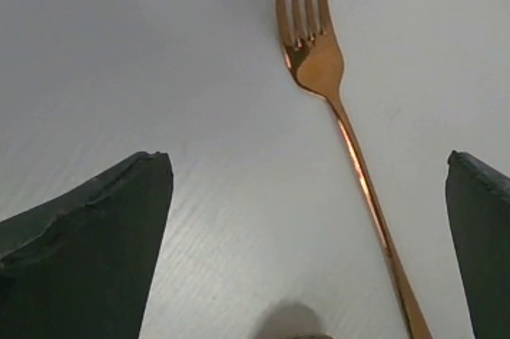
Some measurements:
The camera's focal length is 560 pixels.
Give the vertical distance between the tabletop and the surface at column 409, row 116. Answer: 0 millimeters.
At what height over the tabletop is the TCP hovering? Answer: 71 millimeters.
